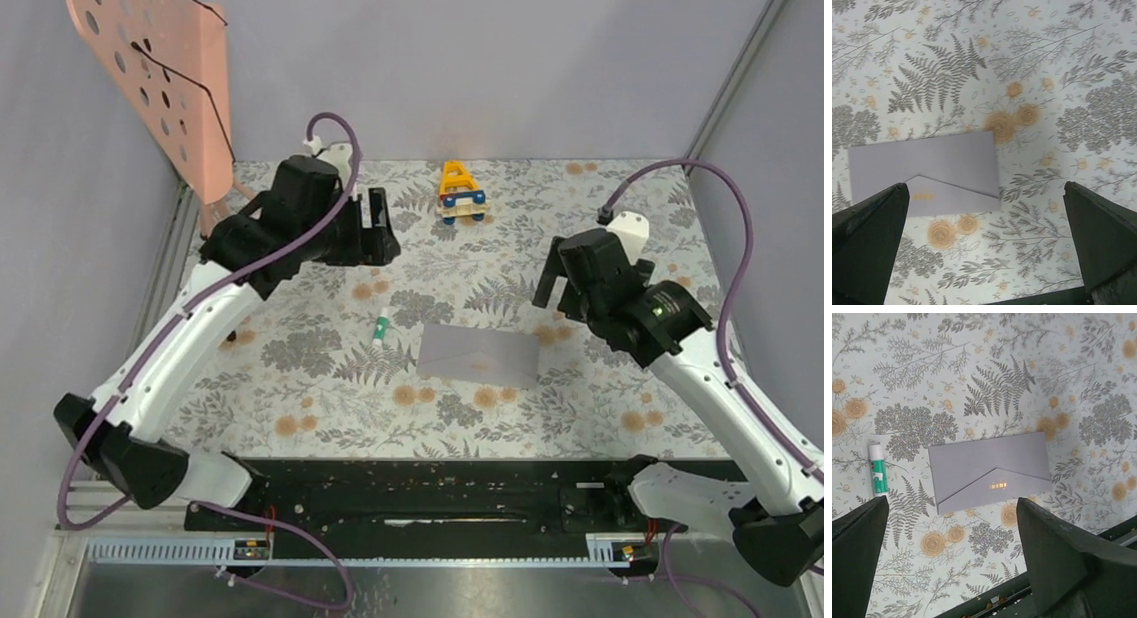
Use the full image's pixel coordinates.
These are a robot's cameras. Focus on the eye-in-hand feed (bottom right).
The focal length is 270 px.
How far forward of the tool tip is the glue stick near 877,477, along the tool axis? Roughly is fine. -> 16 cm
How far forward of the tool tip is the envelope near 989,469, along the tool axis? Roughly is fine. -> 22 cm
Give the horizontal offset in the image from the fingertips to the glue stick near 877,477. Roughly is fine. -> Left by 11 cm
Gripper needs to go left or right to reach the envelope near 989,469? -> Right
